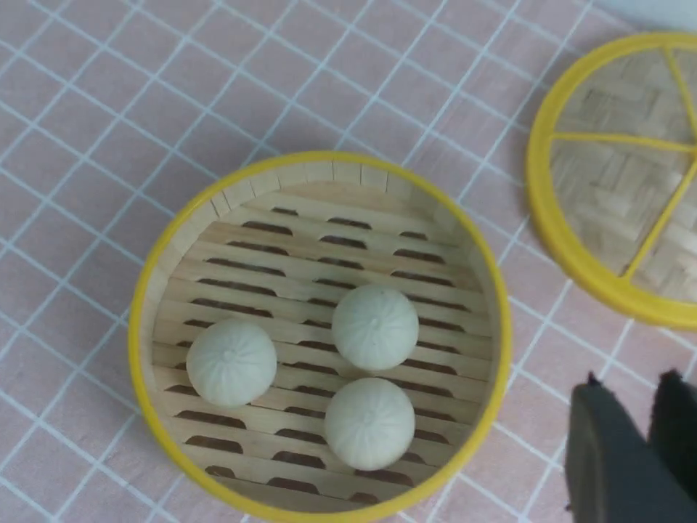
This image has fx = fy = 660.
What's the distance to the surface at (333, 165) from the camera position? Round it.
~41 cm.

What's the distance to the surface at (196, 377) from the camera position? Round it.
~36 cm.

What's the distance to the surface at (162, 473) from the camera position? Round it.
~41 cm.

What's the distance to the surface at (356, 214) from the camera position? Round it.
~43 cm.

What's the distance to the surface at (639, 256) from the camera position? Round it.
~43 cm.

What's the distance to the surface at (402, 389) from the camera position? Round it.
~39 cm.

